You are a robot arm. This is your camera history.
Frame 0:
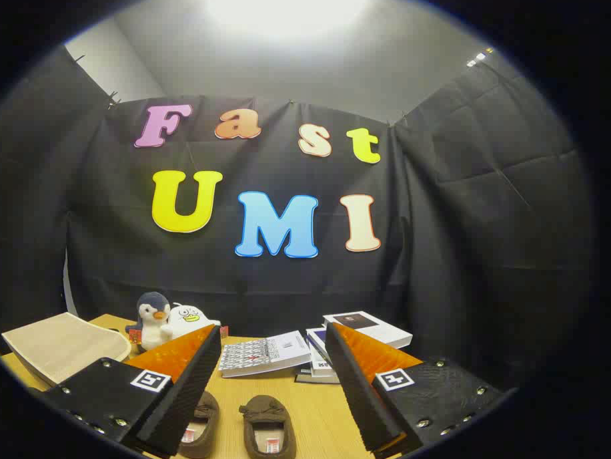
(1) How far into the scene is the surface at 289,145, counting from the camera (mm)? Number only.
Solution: 1045
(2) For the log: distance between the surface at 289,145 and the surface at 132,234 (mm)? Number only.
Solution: 913
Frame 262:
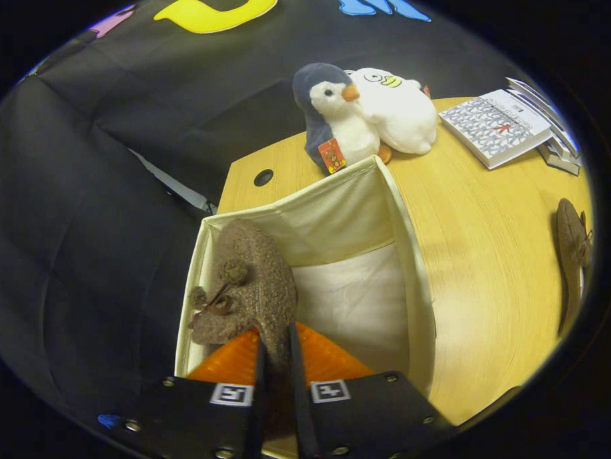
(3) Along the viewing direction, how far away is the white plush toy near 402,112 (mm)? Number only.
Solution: 274
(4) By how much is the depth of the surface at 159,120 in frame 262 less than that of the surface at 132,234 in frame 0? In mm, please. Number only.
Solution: 232
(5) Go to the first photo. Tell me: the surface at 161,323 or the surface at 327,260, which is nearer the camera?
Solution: surface at 161,323
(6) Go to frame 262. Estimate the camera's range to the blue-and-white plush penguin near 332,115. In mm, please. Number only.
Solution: 282
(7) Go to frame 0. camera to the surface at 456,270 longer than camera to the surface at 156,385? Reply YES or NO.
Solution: YES
